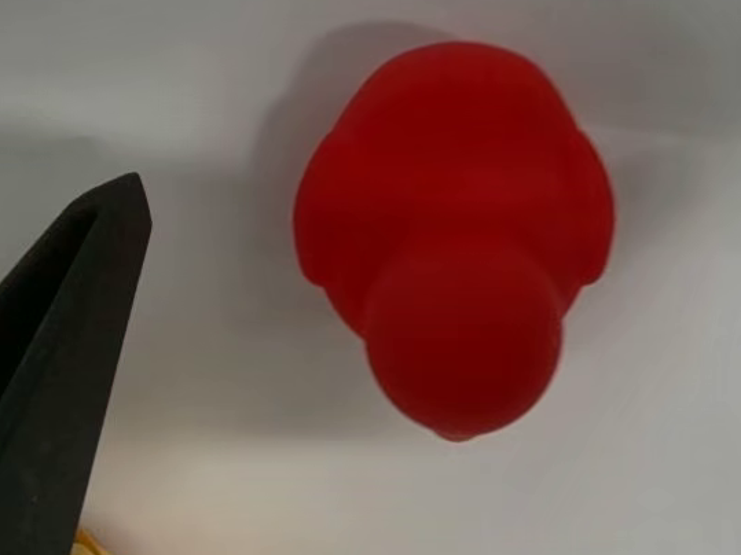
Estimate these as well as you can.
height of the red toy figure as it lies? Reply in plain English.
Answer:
I'd say 0.039 m.
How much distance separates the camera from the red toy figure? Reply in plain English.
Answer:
Looks like 0.118 m.
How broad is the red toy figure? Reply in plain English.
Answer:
Approximately 0.043 m.
